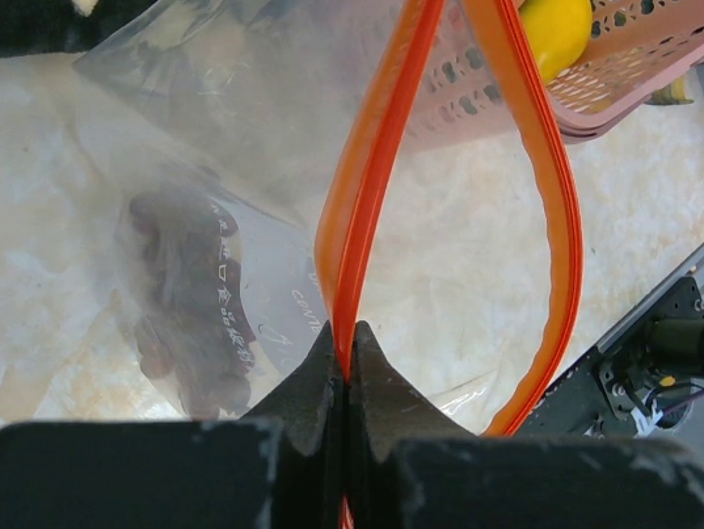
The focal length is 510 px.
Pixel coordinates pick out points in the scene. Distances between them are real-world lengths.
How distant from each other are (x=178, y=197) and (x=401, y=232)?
17.8 centimetres

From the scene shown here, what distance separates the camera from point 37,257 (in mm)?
299

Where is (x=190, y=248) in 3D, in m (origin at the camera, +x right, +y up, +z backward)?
(-0.106, 0.010, -0.334)

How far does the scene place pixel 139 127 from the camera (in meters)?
0.328

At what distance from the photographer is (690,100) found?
613mm

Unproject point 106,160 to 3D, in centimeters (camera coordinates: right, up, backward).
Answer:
(-15.4, 6.5, -31.8)

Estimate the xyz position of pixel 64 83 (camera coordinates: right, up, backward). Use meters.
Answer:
(-0.175, 0.110, -0.308)

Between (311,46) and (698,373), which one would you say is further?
(698,373)

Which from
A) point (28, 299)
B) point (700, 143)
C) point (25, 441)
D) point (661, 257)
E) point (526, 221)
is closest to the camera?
point (25, 441)

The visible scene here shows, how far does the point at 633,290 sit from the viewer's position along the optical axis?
0.564m

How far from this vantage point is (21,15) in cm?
23.7

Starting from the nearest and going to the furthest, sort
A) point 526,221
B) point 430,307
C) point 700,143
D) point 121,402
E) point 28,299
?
point 28,299 < point 121,402 < point 430,307 < point 526,221 < point 700,143

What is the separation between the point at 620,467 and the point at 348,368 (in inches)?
3.12

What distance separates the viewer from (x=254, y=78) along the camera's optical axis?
1.191 ft

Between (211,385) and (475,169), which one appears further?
(475,169)

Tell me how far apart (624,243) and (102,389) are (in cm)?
52.4

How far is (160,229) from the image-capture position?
12.94 inches

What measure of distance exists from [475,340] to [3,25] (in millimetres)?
393

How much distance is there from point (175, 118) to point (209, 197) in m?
0.056

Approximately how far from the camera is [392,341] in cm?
41.5

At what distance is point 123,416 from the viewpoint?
31.9 cm

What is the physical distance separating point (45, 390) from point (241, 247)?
0.483 ft

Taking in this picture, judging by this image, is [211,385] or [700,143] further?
[700,143]
